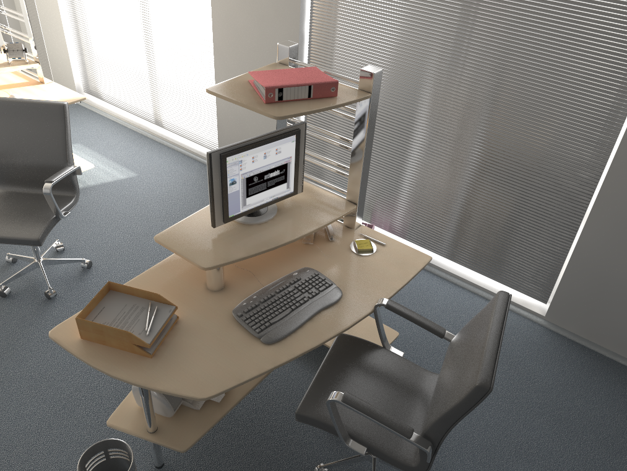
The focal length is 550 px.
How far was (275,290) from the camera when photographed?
2410mm

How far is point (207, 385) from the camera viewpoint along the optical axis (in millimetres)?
2015

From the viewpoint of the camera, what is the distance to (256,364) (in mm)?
2104

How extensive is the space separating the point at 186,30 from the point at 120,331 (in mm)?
2961

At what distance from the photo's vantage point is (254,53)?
3866 millimetres

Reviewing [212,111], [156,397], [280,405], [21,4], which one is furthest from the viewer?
[212,111]

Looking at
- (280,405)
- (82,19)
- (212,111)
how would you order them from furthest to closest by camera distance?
(82,19)
(212,111)
(280,405)

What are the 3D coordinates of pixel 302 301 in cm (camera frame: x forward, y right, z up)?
(236, -5, -28)

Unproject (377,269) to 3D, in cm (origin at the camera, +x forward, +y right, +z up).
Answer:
(260, 30, -16)

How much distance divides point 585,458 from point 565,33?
2074mm

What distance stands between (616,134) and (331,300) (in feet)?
5.49

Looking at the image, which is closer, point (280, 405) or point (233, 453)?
point (233, 453)

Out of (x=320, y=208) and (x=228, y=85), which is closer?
(x=228, y=85)

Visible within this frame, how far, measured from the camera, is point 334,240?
2764 mm

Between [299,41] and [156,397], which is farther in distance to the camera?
[299,41]

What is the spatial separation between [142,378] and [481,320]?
1.28 metres

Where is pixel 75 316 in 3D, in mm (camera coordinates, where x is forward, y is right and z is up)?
(2248, -976, -333)

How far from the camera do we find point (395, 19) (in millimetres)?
3183

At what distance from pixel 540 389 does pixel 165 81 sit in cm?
373

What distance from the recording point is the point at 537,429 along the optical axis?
2803 millimetres

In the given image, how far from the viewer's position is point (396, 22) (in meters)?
3.18

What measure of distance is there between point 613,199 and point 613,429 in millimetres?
1181

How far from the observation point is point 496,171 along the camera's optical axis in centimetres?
322
